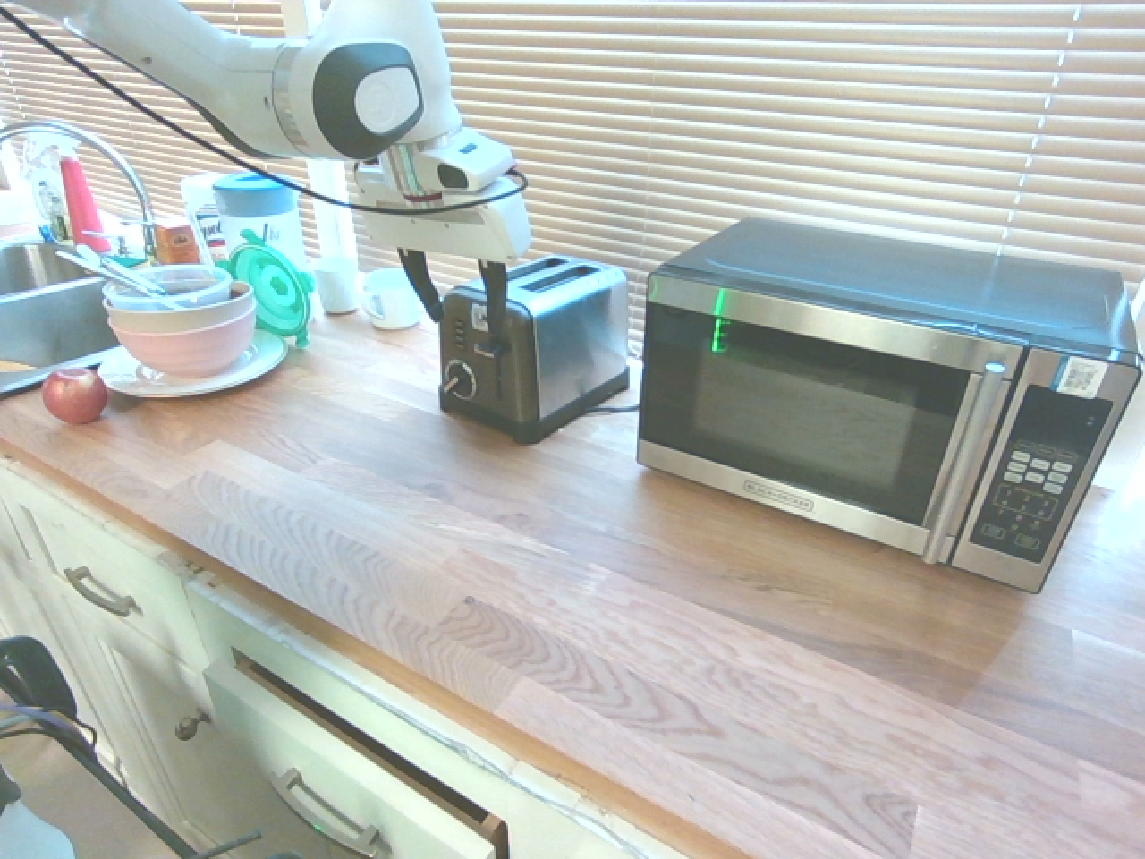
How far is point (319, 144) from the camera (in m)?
0.569
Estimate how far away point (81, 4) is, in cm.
40.2
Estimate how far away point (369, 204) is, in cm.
75.1
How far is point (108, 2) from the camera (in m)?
0.417
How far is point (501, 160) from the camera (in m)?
0.660
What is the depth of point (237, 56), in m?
0.577
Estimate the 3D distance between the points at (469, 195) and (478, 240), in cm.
5.2
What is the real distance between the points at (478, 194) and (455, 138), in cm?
5.7
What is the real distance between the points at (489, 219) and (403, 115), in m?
0.127
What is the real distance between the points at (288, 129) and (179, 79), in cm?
8.6
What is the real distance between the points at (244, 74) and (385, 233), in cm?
21.8
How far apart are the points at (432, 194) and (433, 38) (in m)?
0.134
